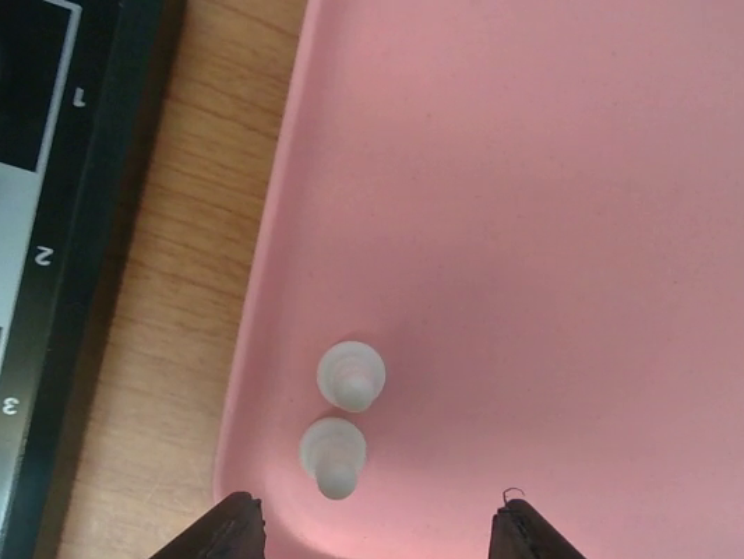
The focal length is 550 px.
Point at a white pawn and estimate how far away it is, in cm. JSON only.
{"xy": [351, 369], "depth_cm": 11.6}
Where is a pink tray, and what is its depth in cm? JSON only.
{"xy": [554, 203], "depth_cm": 13.0}
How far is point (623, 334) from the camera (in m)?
0.136
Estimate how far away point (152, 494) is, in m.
0.133
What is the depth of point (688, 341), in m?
0.138
